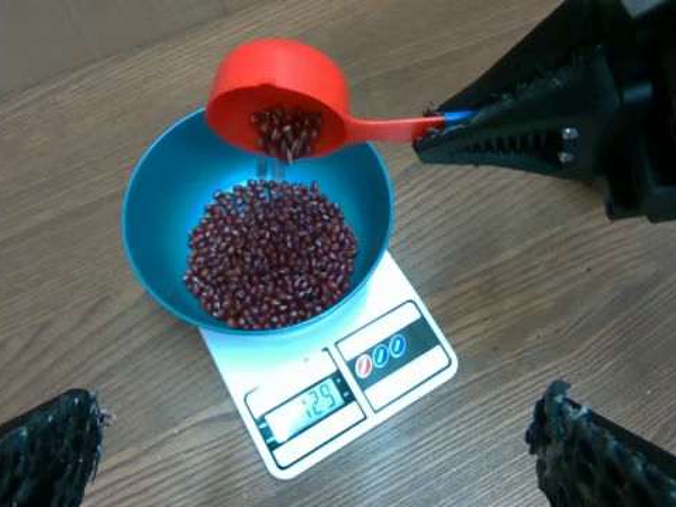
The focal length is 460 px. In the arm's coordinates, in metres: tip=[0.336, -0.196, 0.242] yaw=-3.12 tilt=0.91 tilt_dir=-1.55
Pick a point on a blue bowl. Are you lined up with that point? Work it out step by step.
Blue bowl: at (190, 166)
Spot straight below the gripper: (317, 456)
Offset right in the image ≈ -0.095 m
Offset up in the image ≈ 0.188 m
Image right, in the arm's axes = (cos(yaw), sin(yaw)) = (cos(-3.12), sin(-3.12)) = (-1.000, -0.022)
Image up, in the arm's axes = (-sin(yaw), cos(yaw)) = (0.022, -1.000)
Move = offset right * image right + offset up * image up = -0.095 * (-1.000, -0.022) + 0.188 * (0.022, -1.000) = (0.099, -0.186) m
Goal = tip + move = (0.336, -0.196) + (0.099, -0.186) = (0.435, -0.382) m
Length of the move = sqrt(0.099^2 + (-0.186)^2) = 0.211 m
Lined up (within 0.02 m)? 0.211 >= 0.02, so no
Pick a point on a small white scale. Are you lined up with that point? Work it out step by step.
Small white scale: at (323, 379)
Spot straight below the gripper: (317, 456)
Offset right in the image ≈ 0.002 m
Offset up in the image ≈ 0.050 m
Image right, in the arm's axes = (cos(yaw), sin(yaw)) = (cos(-3.12), sin(-3.12)) = (-1.000, -0.022)
Image up, in the arm's axes = (-sin(yaw), cos(yaw)) = (0.022, -1.000)
Move = offset right * image right + offset up * image up = 0.002 * (-1.000, -0.022) + 0.050 * (0.022, -1.000) = (-0.001, -0.050) m
Goal = tip + move = (0.336, -0.196) + (-0.001, -0.050) = (0.335, -0.246) m
Length of the move = sqrt((-0.001)^2 + (-0.050)^2) = 0.050 m
Lined up (within 0.02 m)? 0.050 >= 0.02, so no
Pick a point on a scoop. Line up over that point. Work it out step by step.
Scoop: at (275, 72)
Spot straight below the gripper: (317, 456)
Offset right in the image ≈ -0.019 m
Offset up in the image ≈ 0.129 m
Image right, in the arm's axes = (cos(yaw), sin(yaw)) = (cos(-3.12), sin(-3.12)) = (-1.000, -0.022)
Image up, in the arm's axes = (-sin(yaw), cos(yaw)) = (0.022, -1.000)
Move = offset right * image right + offset up * image up = -0.019 * (-1.000, -0.022) + 0.129 * (0.022, -1.000) = (0.022, -0.129) m
Goal = tip + move = (0.336, -0.196) + (0.022, -0.129) = (0.358, -0.325) m
Length of the move = sqrt(0.022^2 + (-0.129)^2) = 0.131 m
Lined up already (within 0.02 m)? 0.131 >= 0.02, so no
